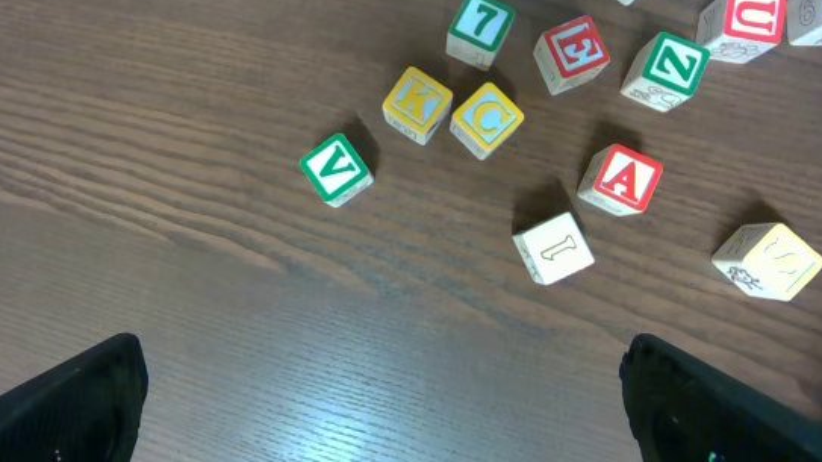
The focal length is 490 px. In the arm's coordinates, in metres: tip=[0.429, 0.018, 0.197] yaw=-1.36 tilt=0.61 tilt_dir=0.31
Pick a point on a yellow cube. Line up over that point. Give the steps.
Yellow cube: pixel (417, 103)
Where the gripper would land: (398, 297)
Gap right in the image ≈ 0.011 m
Gap up in the image ≈ 0.109 m
Image right, in the arm's axes = (cos(yaw), sin(yaw)) = (cos(-1.36), sin(-1.36)) = (0.209, -0.978)
Image up, in the arm's axes = (-sin(yaw), cos(yaw)) = (0.978, 0.209)
Move = gap right × image right + gap up × image up = 0.011 × (0.209, -0.978) + 0.109 × (0.978, 0.209) = (0.109, 0.012) m
Target = tip + move = (0.429, 0.018) + (0.109, 0.012) = (0.538, 0.030) m
Distance to move = √(0.109² + 0.012²) = 0.110 m
Lined up already (within 0.02 m)? 0.110 ≥ 0.02, so no
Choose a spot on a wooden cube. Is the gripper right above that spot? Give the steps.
Wooden cube: pixel (572, 55)
Where the gripper would land: (398, 297)
Gap right in the image ≈ 0.098 m
Gap up in the image ≈ 0.137 m
Image right, in the arm's axes = (cos(yaw), sin(yaw)) = (cos(-1.36), sin(-1.36)) = (0.209, -0.978)
Image up, in the arm's axes = (-sin(yaw), cos(yaw)) = (0.978, 0.209)
Move = gap right × image right + gap up × image up = 0.098 × (0.209, -0.978) + 0.137 × (0.978, 0.209) = (0.154, -0.067) m
Target = tip + move = (0.429, 0.018) + (0.154, -0.067) = (0.583, -0.049) m
Distance to move = √(0.154² + (-0.067)²) = 0.168 m
Lined up (within 0.02 m)? 0.168 ≥ 0.02, so no
